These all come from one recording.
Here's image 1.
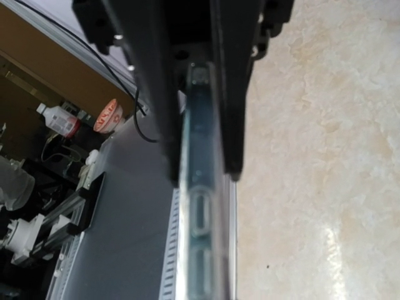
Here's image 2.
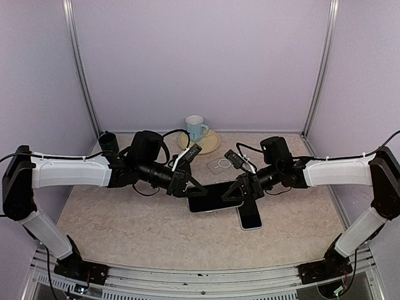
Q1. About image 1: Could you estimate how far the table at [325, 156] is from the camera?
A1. The camera is 12.8 inches from the table at [325, 156].

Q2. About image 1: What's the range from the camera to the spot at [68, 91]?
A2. The depth is 63.3 inches.

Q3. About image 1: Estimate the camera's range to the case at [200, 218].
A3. 2.5 inches, roughly.

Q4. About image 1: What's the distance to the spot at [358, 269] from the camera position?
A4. I'd estimate 9.3 inches.

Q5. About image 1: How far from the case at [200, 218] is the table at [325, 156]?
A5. Best guess: 11.6 inches.

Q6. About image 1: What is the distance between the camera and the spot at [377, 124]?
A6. That's 11.6 inches.

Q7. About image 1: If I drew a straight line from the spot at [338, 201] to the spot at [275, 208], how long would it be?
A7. Roughly 3.0 inches in a straight line.

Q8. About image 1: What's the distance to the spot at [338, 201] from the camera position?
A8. The depth is 11.2 inches.

